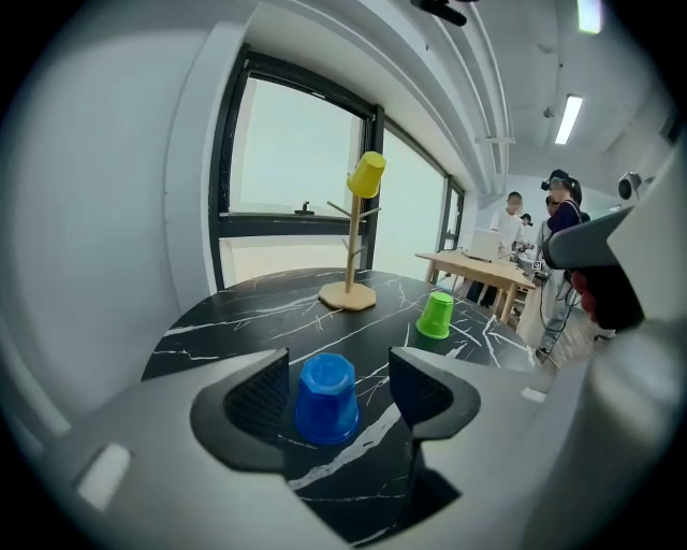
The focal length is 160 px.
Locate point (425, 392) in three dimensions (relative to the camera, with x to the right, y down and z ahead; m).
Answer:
(0.040, 0.059, 0.062)

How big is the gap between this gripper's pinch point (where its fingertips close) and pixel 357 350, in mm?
162

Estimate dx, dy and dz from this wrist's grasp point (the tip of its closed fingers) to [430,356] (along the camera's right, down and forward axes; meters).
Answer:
(0.042, -0.005, -0.031)

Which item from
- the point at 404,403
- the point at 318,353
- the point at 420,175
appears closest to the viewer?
the point at 404,403

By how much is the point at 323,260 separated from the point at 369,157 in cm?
79.1

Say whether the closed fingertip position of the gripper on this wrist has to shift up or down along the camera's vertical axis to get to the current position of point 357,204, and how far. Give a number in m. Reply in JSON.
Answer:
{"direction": "up", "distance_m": 0.213}

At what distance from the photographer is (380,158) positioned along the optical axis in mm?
271

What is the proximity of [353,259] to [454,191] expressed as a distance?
9.826 ft

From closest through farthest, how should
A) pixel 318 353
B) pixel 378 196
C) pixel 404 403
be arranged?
pixel 404 403, pixel 318 353, pixel 378 196

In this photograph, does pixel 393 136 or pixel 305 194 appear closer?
pixel 305 194

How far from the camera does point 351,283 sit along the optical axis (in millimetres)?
437

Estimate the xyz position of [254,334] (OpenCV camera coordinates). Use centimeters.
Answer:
(-16.1, 11.8, 26.3)

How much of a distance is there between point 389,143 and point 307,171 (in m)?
0.801

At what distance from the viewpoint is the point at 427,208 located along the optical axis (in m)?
1.786

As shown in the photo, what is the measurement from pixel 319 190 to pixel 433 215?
1.723 metres

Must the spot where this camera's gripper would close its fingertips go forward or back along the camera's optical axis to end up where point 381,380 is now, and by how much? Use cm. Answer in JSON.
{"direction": "forward", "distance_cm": 8.3}

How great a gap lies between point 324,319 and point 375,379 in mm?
167

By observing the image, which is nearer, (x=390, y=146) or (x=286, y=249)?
(x=286, y=249)

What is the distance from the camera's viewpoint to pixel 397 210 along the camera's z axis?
1370mm

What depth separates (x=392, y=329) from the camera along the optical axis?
1.018 ft

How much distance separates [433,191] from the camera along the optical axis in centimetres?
180.2

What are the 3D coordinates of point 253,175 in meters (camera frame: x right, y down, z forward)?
(-0.427, -0.456, 0.654)

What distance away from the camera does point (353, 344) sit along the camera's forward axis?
0.867 ft

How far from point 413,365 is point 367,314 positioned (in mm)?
293

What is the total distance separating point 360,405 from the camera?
15.8 centimetres

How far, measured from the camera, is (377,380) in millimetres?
193

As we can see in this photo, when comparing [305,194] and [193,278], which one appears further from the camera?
[305,194]
